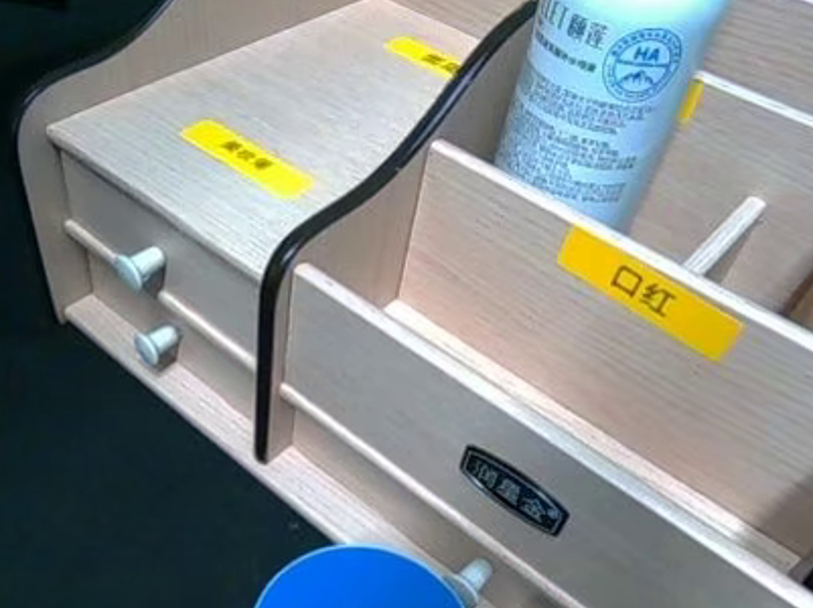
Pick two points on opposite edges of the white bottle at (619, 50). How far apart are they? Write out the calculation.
Real span: about 4.1 cm
Edges: (539, 16), (689, 81)
Span in the image = sqrt((689 - 539)^2 + (81 - 16)^2) = 163 px
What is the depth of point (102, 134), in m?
0.259
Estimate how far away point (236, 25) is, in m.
0.296
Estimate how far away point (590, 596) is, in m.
0.199
